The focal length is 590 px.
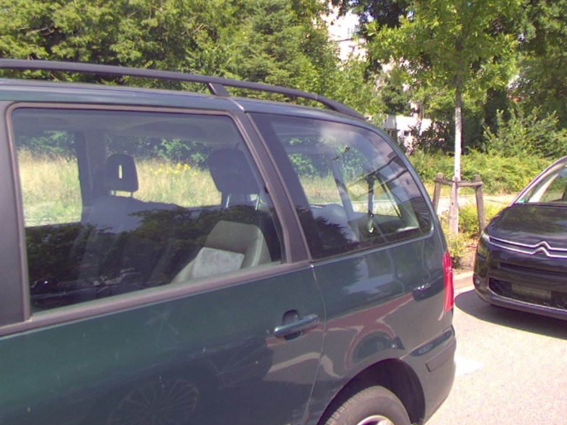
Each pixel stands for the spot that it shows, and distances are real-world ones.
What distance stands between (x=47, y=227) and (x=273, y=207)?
1.35 metres

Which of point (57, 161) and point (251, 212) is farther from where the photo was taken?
point (251, 212)

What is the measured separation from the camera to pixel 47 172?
167cm

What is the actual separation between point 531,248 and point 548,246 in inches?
6.4

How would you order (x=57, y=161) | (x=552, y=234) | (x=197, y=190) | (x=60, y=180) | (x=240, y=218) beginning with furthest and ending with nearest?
(x=552, y=234) > (x=240, y=218) > (x=197, y=190) > (x=60, y=180) > (x=57, y=161)

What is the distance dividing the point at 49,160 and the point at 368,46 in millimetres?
7870

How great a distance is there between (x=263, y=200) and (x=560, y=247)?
2913 millimetres

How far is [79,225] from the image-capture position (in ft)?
10.3

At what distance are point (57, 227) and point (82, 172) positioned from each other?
5.25 ft

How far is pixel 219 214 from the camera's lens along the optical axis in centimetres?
358

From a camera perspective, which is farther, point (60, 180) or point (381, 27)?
point (381, 27)

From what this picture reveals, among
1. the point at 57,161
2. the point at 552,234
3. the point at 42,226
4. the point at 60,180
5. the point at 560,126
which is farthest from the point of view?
the point at 560,126

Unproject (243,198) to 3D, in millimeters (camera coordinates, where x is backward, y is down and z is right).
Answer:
(-3747, -88, -255)

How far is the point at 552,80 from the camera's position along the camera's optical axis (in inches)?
1478

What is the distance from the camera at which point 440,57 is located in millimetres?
8818

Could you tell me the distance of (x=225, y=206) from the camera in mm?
3781

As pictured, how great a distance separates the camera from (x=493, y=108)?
2625 centimetres

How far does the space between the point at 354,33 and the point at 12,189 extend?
7.96 metres

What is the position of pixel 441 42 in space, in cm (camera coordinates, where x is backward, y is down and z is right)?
(-859, -238, 229)

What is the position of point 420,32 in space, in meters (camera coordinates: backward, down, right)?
(-8.62, -2.54, 1.99)

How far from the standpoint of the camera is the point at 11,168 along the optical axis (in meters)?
1.59

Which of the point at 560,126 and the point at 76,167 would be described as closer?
the point at 76,167

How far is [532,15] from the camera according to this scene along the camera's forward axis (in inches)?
925
